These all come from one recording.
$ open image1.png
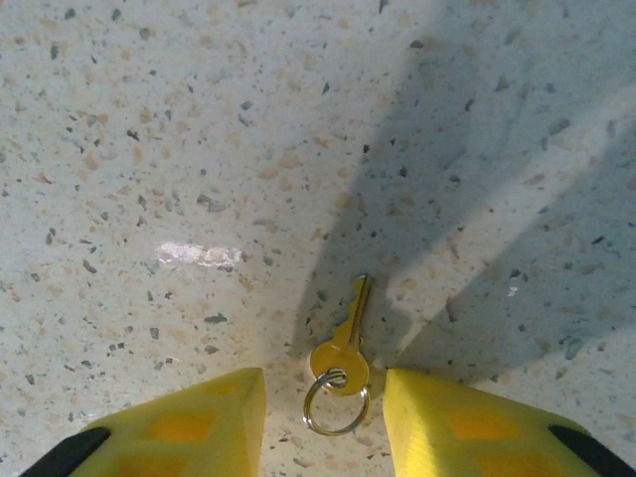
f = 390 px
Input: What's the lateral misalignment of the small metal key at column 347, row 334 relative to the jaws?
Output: 5 millimetres right
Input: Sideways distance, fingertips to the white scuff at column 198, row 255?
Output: 29 millimetres left
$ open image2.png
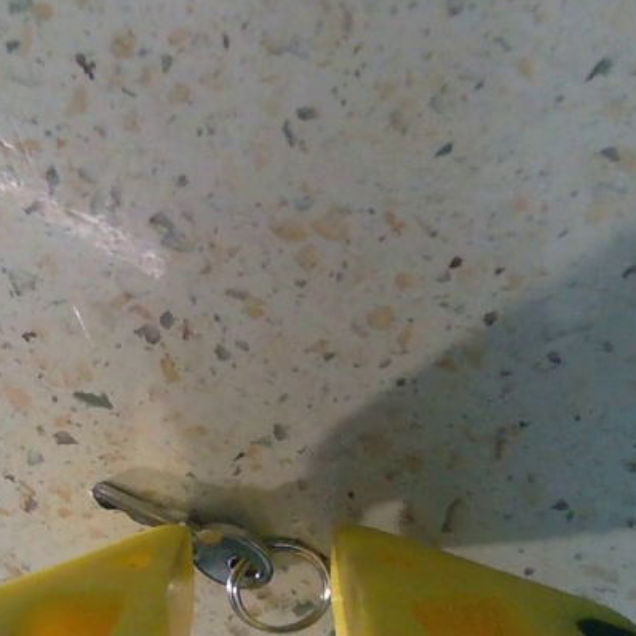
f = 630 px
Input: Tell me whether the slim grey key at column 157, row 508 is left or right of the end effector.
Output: Left
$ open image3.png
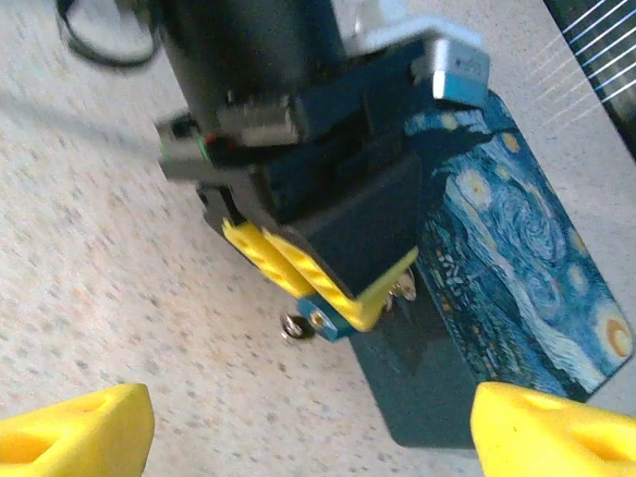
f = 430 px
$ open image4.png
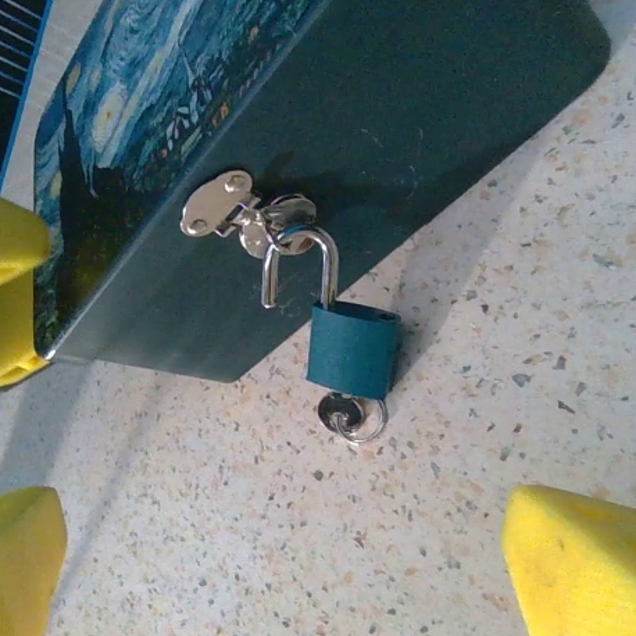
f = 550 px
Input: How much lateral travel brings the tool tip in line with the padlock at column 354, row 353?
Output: 20 millimetres right
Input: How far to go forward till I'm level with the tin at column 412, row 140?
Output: 70 millimetres
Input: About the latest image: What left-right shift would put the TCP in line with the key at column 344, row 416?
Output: 20 millimetres right
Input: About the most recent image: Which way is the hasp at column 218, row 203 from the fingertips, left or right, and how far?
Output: 15 millimetres left
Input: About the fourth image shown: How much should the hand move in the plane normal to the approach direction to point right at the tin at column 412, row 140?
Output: 32 millimetres right, 51 millimetres up
